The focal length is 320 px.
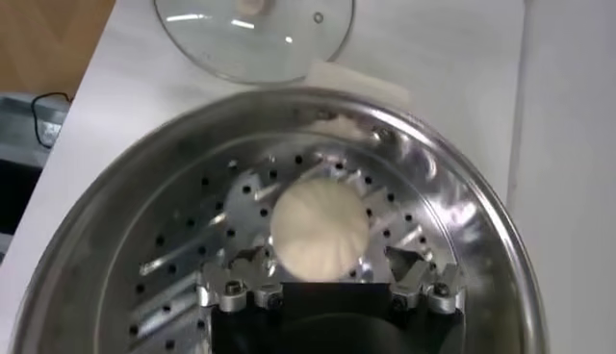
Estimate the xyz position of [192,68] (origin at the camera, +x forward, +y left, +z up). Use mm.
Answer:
(413, 158, 144)

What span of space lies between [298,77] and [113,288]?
0.33 metres

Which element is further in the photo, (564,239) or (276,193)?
(564,239)

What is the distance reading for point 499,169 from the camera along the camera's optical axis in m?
0.47

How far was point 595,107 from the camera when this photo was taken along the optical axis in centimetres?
50.6

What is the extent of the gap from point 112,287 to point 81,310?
0.02 meters

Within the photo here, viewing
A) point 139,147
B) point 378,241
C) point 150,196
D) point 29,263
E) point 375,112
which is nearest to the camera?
point 139,147

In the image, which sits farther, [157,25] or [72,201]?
[157,25]

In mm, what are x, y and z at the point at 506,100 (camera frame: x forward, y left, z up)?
(490, -306, 122)

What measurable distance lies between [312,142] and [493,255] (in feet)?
0.51

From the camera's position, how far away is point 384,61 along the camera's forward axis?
463 mm

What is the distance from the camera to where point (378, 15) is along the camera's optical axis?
0.47 meters

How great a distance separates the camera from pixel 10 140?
0.88 metres

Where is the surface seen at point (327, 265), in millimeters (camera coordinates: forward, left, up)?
(218, -11, -60)

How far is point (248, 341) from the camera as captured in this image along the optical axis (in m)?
0.12

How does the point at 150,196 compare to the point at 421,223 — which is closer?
the point at 150,196

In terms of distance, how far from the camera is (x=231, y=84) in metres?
0.42

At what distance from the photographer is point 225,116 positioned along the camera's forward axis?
0.622 feet

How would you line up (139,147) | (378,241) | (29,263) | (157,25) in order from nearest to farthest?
1. (139,147)
2. (378,241)
3. (29,263)
4. (157,25)

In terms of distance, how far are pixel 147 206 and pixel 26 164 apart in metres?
0.80

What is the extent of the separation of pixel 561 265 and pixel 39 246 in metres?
0.67

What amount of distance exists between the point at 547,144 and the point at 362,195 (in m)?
0.39

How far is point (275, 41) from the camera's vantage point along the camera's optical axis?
1.422 feet
